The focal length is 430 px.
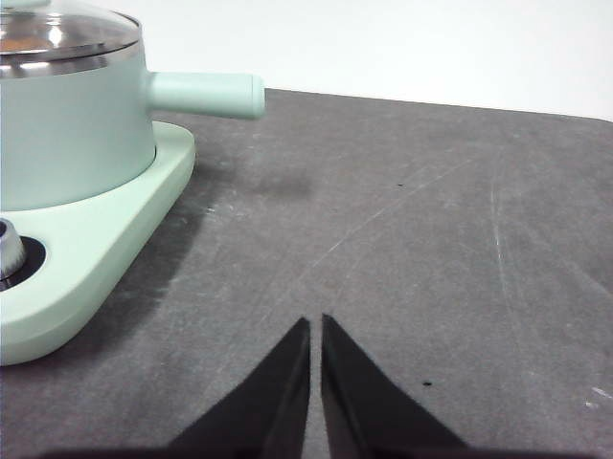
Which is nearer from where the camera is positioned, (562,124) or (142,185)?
(142,185)

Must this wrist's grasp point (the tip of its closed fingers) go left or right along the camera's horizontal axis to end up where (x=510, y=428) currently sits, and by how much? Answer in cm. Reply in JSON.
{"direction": "right", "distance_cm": 10.3}

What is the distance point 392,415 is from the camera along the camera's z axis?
74 millimetres

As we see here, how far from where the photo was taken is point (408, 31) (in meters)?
0.644

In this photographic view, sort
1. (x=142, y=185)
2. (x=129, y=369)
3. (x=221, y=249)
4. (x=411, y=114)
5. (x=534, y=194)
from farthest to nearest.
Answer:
1. (x=411, y=114)
2. (x=534, y=194)
3. (x=221, y=249)
4. (x=142, y=185)
5. (x=129, y=369)

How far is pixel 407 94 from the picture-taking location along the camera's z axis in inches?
27.23

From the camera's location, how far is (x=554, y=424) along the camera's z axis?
0.769ft

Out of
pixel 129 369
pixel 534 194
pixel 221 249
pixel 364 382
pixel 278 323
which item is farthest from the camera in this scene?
pixel 534 194

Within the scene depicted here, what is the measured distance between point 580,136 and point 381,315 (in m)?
0.505

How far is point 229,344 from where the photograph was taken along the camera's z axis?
0.262 m

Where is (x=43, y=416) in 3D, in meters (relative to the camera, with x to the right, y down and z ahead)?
(-0.135, 0.094, 0.215)

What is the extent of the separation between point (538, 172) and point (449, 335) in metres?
0.311

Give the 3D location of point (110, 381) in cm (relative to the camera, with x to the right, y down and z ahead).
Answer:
(-11.0, 8.3, 23.5)

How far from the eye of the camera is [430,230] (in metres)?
0.383

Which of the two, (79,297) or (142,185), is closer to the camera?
(79,297)

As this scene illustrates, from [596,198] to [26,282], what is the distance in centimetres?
50.9

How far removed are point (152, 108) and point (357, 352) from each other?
26.6cm

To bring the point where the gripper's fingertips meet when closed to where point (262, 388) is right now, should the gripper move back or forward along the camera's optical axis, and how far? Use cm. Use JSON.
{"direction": "back", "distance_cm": 4.0}

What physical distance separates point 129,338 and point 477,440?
0.203 m

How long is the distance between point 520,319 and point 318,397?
0.512 feet

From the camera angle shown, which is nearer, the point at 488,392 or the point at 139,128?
the point at 488,392

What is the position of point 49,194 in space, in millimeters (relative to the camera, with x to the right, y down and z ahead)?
(-162, -21, 266)

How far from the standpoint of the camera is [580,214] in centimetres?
42.8

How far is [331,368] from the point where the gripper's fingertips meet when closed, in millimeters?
27

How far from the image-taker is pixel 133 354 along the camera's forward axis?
0.822 feet

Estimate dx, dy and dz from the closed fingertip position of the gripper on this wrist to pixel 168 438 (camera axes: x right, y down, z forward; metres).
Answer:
(-0.072, 0.073, 0.089)

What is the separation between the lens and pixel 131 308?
0.918ft
